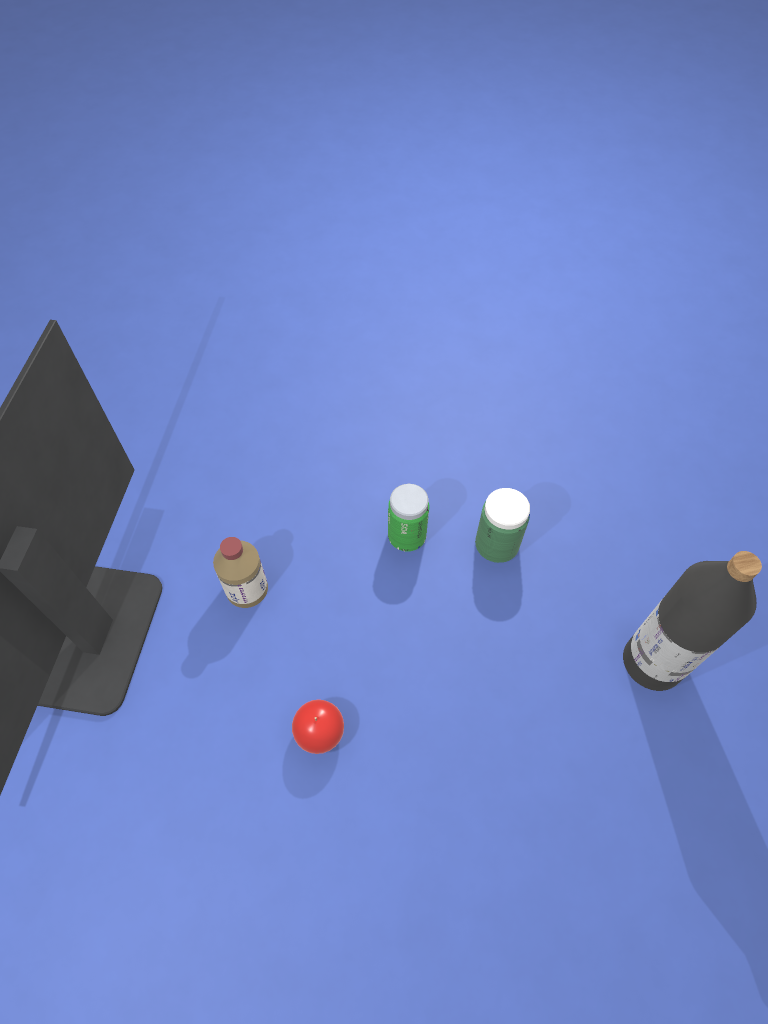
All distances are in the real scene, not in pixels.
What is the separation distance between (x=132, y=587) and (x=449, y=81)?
157.8cm

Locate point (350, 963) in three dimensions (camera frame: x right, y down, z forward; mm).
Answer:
(-40, 534, 833)

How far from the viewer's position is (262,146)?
5.589 ft

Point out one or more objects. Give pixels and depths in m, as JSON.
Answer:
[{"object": "jar", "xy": [502, 525], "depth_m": 1.016}, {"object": "bottle", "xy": [693, 621], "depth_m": 0.824}]

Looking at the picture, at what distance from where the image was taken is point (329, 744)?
3.021ft

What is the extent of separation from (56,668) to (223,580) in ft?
0.899

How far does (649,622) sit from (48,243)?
1419 mm

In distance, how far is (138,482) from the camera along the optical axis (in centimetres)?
119.1

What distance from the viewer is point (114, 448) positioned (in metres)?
1.040

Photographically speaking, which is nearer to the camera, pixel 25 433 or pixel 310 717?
pixel 25 433

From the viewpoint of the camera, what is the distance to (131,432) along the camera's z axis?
4.091 feet

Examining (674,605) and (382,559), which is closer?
(674,605)

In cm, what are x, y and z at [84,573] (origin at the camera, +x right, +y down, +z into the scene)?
(-42.5, 8.7, 100.0)

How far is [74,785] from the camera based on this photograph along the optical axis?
937 millimetres

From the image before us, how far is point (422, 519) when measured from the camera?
104.6 centimetres

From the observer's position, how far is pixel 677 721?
98.3 cm

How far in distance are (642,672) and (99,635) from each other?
2.533 feet
